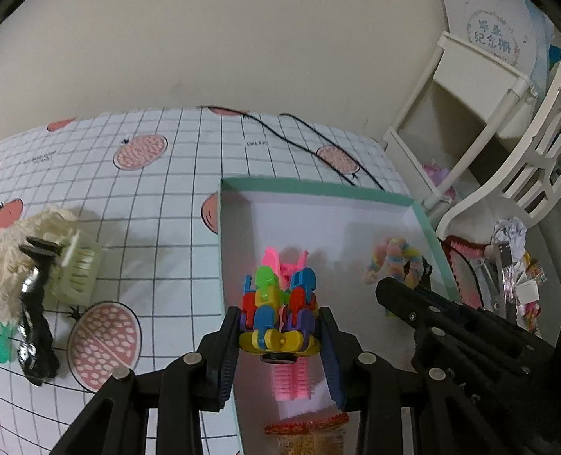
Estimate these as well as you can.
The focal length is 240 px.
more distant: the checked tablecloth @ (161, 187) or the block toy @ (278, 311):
the checked tablecloth
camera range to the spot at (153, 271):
0.167 meters
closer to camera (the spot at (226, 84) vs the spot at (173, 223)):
the spot at (173, 223)
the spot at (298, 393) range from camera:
0.119 meters
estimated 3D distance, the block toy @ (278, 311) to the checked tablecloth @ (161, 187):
0.183 meters
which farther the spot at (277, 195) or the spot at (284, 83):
the spot at (284, 83)
